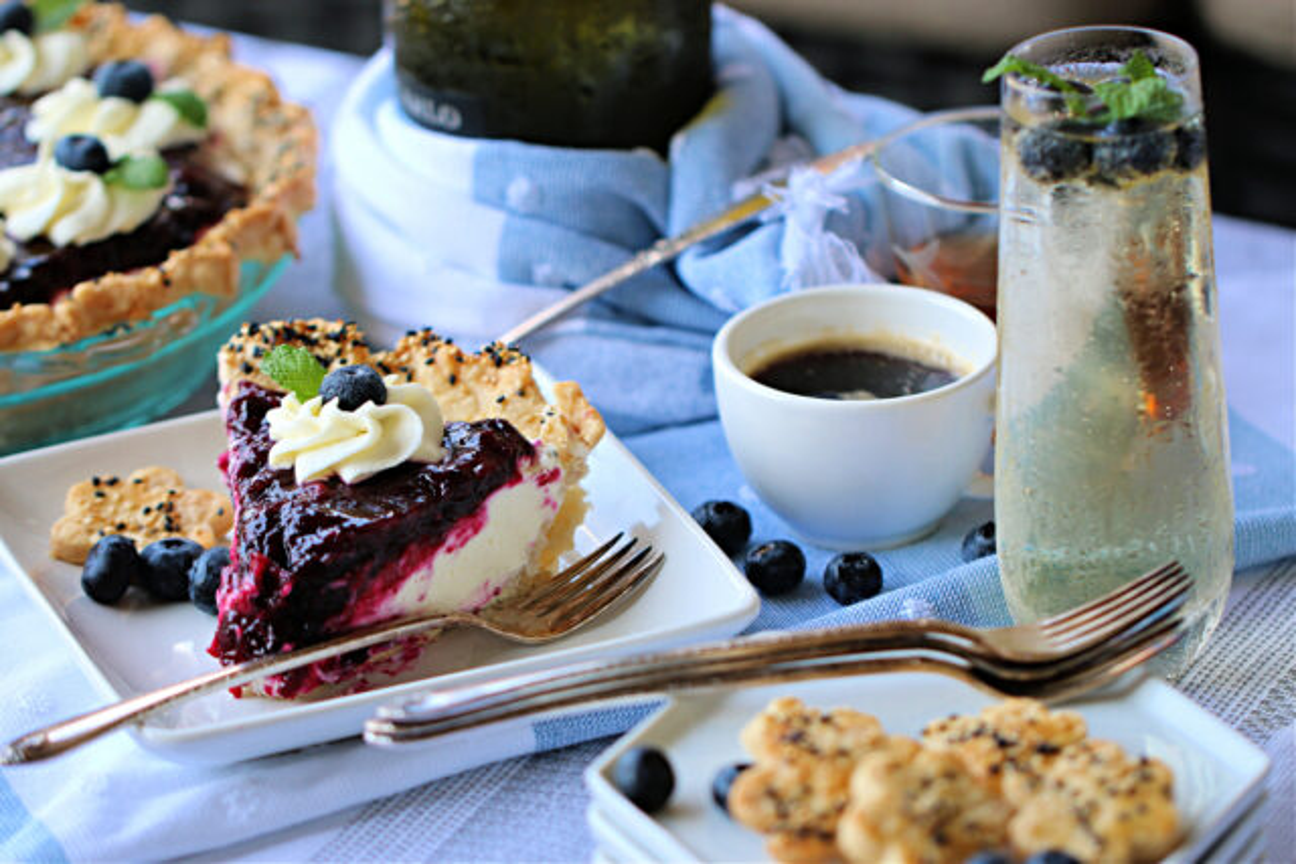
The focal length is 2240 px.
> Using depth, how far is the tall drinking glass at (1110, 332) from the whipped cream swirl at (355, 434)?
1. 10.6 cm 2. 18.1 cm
2.
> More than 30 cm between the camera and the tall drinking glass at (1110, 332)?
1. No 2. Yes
2.
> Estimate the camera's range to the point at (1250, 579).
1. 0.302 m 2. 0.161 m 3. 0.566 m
3.
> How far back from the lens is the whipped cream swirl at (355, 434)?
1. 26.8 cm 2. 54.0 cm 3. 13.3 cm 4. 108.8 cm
2.
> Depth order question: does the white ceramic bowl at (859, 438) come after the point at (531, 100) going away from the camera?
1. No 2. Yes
1.
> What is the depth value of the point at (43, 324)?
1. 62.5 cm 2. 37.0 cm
1.
